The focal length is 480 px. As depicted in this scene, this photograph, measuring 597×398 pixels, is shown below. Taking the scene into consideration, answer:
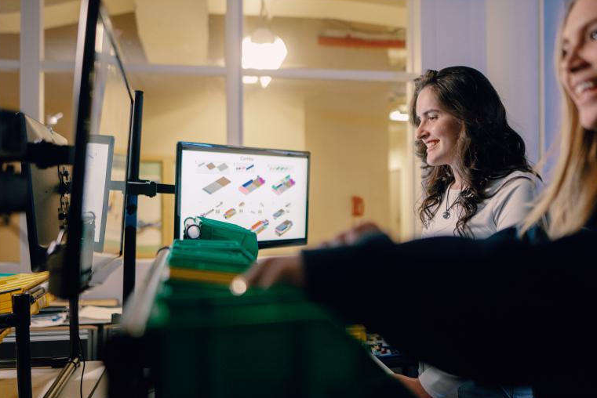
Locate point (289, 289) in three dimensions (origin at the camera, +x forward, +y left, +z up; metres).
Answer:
(0.48, 0.01, -0.09)

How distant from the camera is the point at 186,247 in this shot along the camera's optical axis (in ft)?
2.29

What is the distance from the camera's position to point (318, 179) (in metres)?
5.66

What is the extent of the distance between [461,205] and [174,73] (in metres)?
2.24

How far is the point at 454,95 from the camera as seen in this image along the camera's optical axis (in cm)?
162

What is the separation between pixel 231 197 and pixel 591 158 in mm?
1229

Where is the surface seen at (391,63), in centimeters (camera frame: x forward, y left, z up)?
(557, -109, 158)

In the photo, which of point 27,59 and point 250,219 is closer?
point 250,219

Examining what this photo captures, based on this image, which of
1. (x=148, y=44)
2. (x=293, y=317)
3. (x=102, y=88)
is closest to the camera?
(x=293, y=317)

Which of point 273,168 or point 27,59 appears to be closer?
point 273,168

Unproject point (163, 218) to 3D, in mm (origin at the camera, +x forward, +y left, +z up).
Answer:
(5303, 1460, -210)

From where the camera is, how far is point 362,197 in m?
5.84

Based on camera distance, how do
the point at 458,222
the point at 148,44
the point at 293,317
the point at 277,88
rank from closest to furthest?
the point at 293,317
the point at 458,222
the point at 148,44
the point at 277,88

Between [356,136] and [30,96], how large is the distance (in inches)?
145

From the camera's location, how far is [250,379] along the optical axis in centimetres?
45

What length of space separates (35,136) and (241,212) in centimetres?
88

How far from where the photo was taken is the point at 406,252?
0.47m

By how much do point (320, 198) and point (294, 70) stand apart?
101 inches

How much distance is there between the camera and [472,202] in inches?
60.0

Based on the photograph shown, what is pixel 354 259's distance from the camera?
18.7 inches

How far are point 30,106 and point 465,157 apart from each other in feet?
8.68

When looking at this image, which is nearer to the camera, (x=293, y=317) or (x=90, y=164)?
(x=293, y=317)

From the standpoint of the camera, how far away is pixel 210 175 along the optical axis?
172 cm
